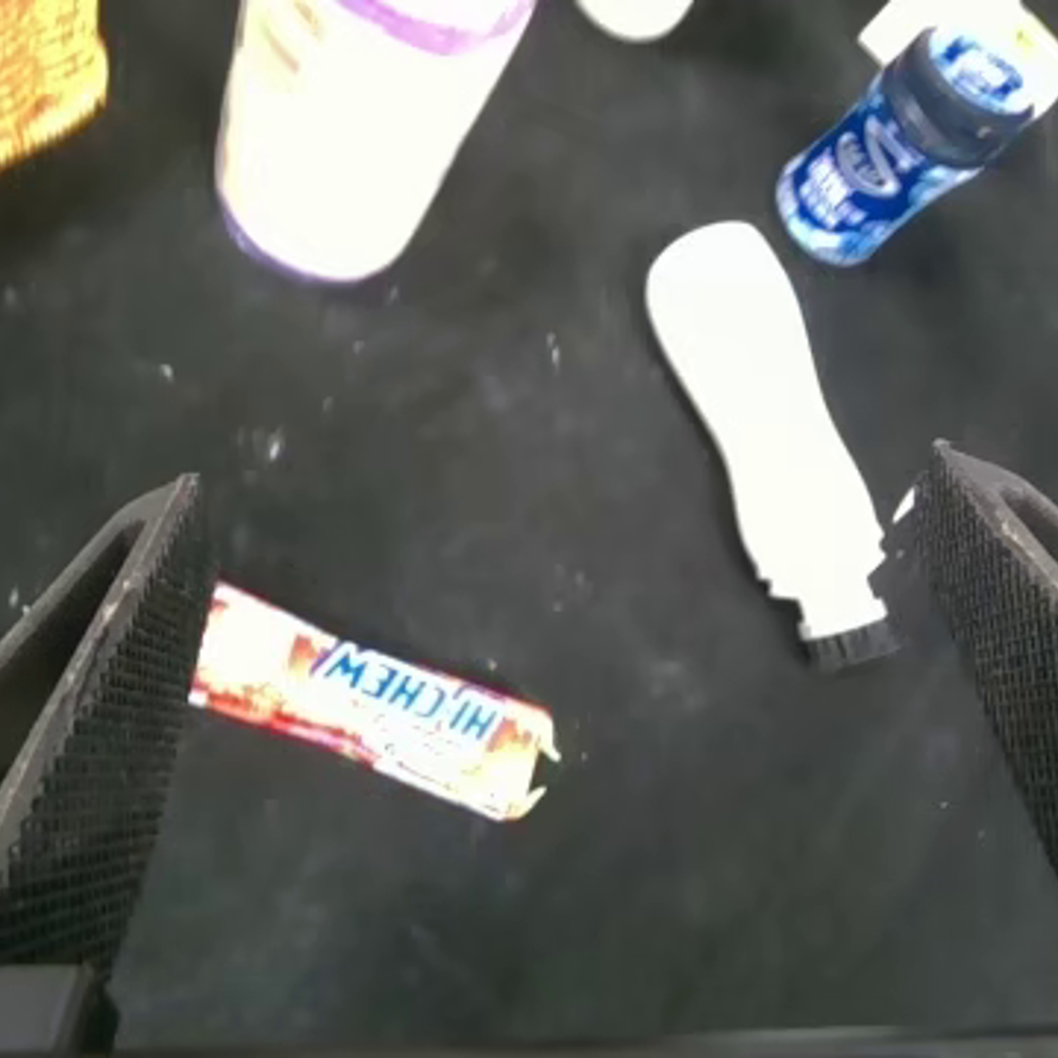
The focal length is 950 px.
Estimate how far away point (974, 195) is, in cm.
42.3
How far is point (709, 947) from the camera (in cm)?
26.9
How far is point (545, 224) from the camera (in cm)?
32.8
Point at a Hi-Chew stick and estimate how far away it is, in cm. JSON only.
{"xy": [374, 700], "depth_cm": 23.7}
